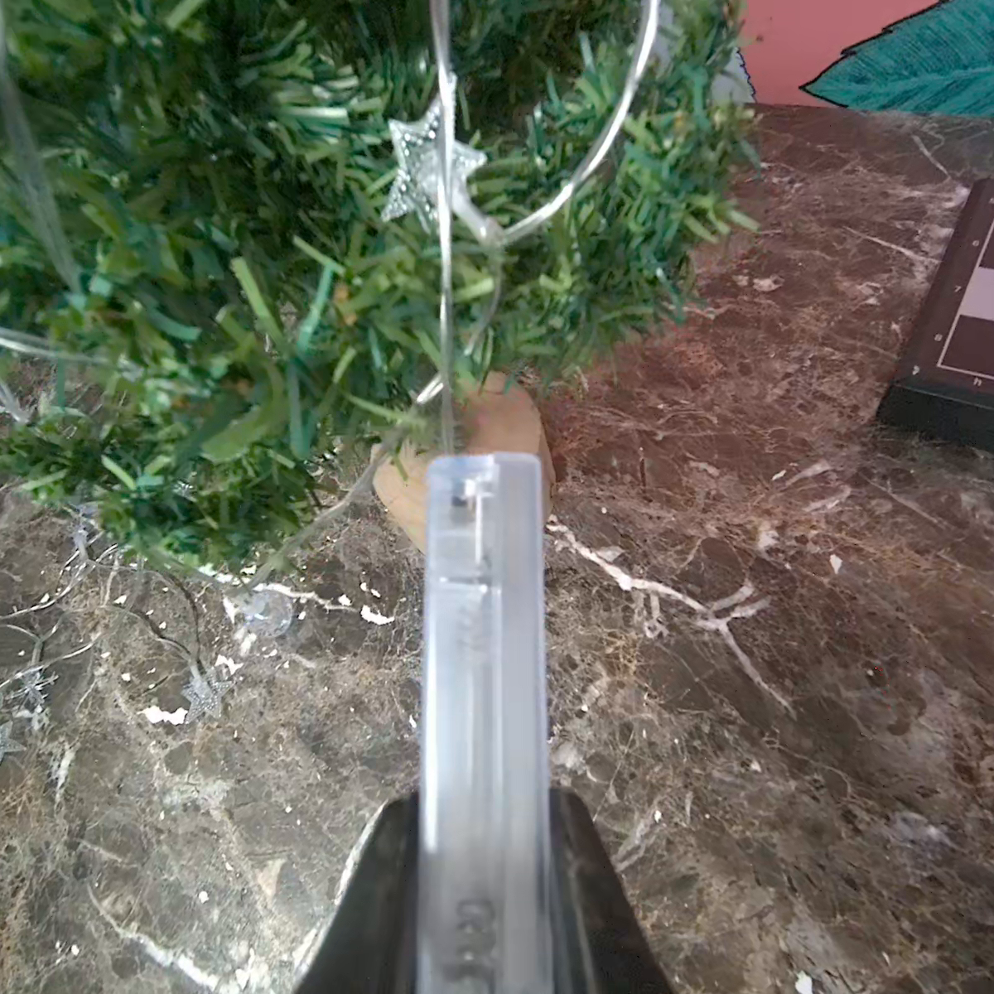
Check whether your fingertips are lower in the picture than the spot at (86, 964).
nope
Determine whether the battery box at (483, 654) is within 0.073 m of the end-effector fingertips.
yep
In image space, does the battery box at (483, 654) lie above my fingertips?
yep
